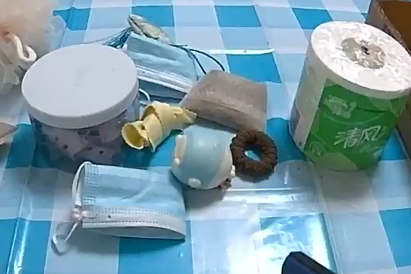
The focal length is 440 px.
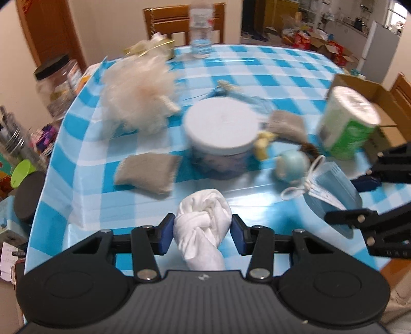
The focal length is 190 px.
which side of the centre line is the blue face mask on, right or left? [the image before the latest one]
left
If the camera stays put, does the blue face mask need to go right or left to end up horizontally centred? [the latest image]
left
